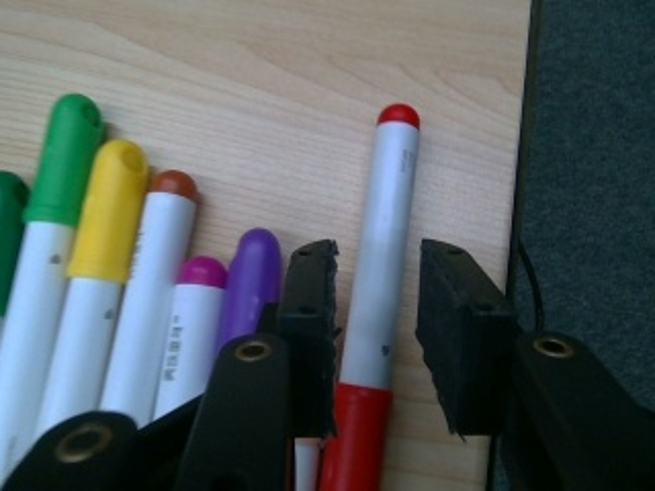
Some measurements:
From where the picture was taken, the red-capped marker at 377,277 is about 5 inches away.
Pixel 488,152 is at a depth of 6 inches.
From pixel 70,91 to the red-capped marker at 377,277 it is 5 inches.
Taking depth into account, pixel 545,199 and pixel 144,72 are 32 inches apart.
From the camera's viewpoint, the farther of pixel 588,134 and pixel 70,91 is pixel 588,134.
